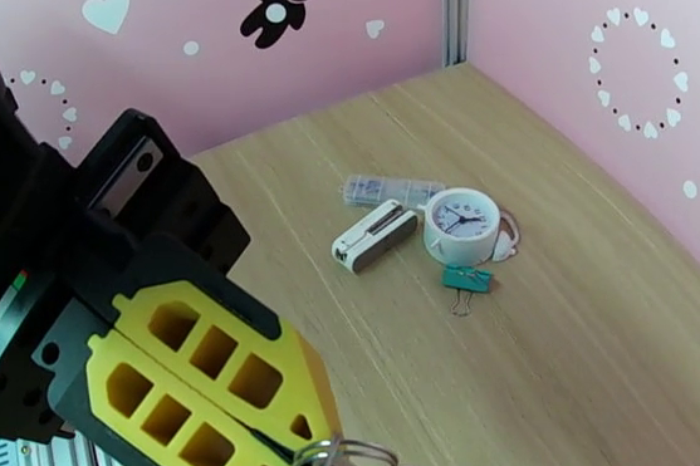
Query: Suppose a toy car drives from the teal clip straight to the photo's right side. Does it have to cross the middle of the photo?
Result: no
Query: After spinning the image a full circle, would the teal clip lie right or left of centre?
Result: right
